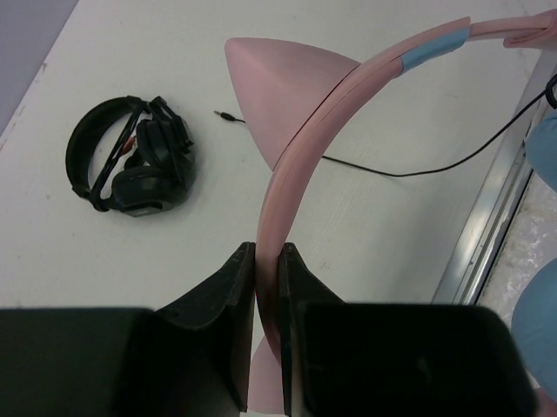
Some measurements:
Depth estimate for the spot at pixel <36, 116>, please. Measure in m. 0.552m.
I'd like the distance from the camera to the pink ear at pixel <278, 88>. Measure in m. 0.124m.
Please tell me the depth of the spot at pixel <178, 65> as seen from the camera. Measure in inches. 19.6in.
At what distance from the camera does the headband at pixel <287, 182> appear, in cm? 11.9cm.
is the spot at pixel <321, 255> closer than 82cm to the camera Yes.
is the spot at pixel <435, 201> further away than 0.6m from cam No.
